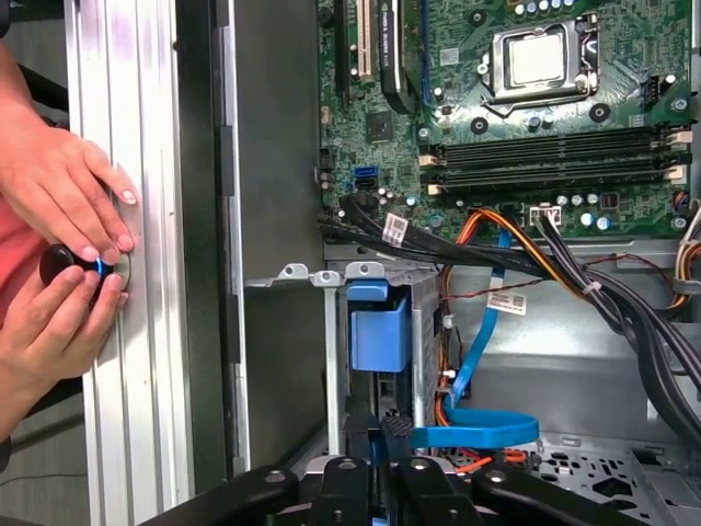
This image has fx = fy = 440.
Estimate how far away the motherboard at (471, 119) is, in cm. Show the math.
Actual span ≈ 24.5 cm
Edges: (321, 119), (691, 119)
Apparent span = 691 − 321 = 370 px
Depth = focal length × actual span / apparent span = 440 × 24.5 / 370 = 29.1 cm
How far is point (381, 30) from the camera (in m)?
0.255
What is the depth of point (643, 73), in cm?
27.2
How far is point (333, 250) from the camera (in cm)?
35.2
